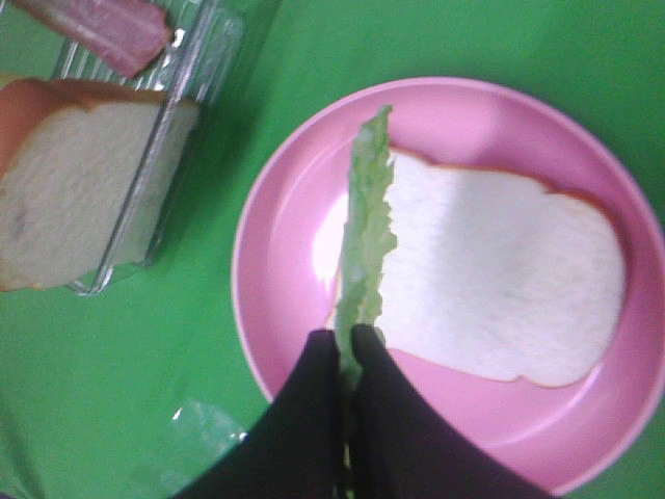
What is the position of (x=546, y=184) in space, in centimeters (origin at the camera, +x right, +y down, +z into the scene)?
(9.9, -2.2, 24.3)

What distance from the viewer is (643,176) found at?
24.8 centimetres

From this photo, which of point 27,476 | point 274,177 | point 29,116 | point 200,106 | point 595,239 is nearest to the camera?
point 29,116

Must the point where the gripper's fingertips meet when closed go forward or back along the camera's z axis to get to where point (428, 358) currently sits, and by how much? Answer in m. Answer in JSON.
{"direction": "forward", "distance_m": 0.133}

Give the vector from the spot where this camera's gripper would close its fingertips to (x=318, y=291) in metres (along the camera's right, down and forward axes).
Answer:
(-0.008, 0.002, 0.169)

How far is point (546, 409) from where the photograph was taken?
260 mm

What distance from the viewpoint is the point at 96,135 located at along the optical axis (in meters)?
0.226

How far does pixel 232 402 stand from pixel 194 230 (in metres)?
0.109

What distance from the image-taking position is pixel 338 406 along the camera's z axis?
98 millimetres

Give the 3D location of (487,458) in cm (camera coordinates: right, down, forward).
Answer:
(2.0, 3.0, 6.9)

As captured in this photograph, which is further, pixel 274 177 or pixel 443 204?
pixel 274 177

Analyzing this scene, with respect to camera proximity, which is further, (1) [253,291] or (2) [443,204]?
(1) [253,291]

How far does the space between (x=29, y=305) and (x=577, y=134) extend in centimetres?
35.8

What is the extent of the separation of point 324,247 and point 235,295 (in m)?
0.055

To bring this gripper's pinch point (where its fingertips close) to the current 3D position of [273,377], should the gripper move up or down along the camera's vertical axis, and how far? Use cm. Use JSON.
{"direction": "down", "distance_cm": 4.7}

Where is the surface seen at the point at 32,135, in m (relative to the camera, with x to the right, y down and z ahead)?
(-0.111, -0.035, 0.195)

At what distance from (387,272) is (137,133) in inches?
5.48

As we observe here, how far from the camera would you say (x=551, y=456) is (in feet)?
0.815

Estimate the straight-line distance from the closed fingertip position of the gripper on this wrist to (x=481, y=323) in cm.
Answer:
14.4

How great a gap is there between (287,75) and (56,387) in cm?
26.5

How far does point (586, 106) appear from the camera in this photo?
25.4 cm

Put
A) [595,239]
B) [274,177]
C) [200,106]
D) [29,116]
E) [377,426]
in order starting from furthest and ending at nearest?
[200,106]
[274,177]
[595,239]
[29,116]
[377,426]

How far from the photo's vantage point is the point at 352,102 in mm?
257

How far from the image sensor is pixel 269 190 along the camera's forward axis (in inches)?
10.88

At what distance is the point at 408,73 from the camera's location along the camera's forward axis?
27.7 centimetres

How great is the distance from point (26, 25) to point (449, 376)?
1.130 feet
